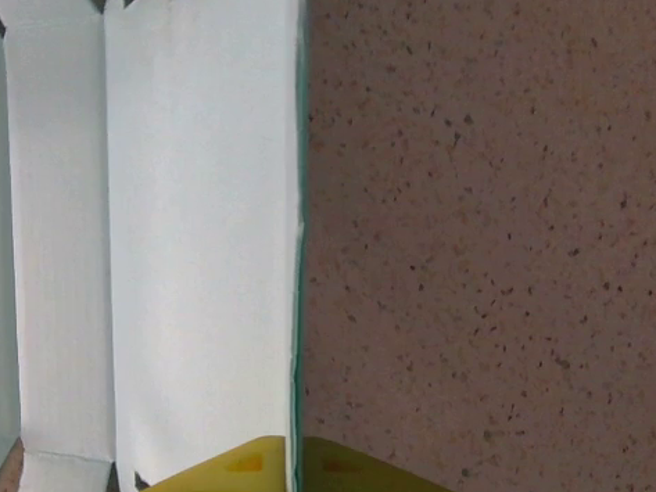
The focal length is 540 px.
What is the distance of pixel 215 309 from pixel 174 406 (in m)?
0.038

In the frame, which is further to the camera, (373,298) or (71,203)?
(373,298)

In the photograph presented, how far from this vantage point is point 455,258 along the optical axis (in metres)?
0.226

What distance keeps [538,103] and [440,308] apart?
0.322 ft

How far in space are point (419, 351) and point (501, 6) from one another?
0.150 metres

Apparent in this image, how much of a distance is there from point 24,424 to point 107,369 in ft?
0.118

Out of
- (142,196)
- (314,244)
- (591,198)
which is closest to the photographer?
(142,196)

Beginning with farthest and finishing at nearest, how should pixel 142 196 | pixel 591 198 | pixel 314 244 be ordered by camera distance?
pixel 591 198
pixel 314 244
pixel 142 196

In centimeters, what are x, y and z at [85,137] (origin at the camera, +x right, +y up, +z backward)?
(-8.4, 3.8, -18.4)

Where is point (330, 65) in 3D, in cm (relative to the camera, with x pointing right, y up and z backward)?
(0.1, 7.2, -22.1)

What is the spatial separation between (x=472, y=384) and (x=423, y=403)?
2.2 centimetres

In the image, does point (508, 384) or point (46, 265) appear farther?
point (508, 384)

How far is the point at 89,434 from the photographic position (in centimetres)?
18.3

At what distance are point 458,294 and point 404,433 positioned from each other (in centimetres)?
6.0

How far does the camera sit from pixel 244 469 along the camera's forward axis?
3.04 inches

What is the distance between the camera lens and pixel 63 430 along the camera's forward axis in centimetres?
18.3

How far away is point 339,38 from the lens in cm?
22.3

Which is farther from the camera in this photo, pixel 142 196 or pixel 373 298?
pixel 373 298

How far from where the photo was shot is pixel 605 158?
0.801 ft

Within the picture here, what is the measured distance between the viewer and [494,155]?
0.233m

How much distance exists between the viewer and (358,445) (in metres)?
0.211

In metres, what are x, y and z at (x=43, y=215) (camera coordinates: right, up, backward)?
(-0.099, 0.011, -0.182)

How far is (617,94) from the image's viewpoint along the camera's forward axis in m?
0.248
